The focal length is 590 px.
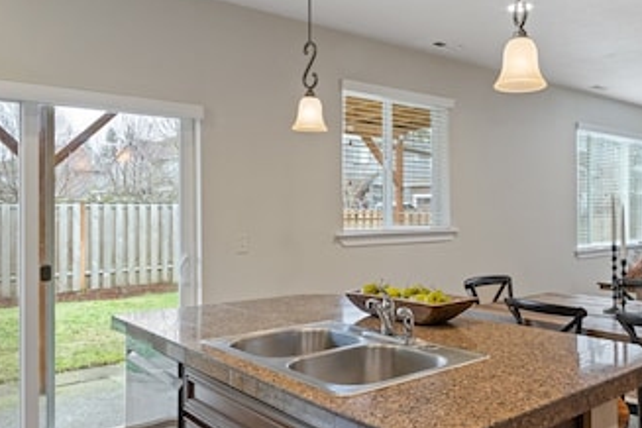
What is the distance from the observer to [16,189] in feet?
11.4

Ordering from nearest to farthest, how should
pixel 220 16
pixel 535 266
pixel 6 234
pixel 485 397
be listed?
pixel 485 397 → pixel 6 234 → pixel 220 16 → pixel 535 266

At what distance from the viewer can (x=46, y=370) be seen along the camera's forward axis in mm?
3514

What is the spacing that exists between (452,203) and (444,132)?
2.13 feet

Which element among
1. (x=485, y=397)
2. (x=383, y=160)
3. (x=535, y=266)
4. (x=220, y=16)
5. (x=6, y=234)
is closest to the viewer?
(x=485, y=397)

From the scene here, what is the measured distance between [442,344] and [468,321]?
1.50 feet

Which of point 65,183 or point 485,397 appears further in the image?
point 65,183

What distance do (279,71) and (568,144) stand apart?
3693 mm

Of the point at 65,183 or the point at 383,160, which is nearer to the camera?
the point at 65,183

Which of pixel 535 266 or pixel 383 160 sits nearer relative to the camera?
pixel 383 160

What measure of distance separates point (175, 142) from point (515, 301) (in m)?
2.33

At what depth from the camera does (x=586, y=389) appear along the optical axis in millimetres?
1397

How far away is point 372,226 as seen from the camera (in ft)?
16.1

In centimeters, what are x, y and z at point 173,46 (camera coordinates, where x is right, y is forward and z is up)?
(-89, 388, 105)

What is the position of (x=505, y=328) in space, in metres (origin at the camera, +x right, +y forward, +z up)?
(0.70, 2.14, -0.43)

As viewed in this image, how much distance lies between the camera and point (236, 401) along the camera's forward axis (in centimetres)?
179

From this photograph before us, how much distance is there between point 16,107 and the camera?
346cm

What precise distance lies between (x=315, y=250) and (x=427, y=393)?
304 cm

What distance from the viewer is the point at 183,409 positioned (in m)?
2.10

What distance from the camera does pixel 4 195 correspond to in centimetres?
344

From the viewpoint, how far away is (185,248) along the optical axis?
3.92m

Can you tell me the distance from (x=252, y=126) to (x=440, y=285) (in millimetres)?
2249

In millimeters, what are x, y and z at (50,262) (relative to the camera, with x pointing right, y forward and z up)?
(-1481, 3535, -271)
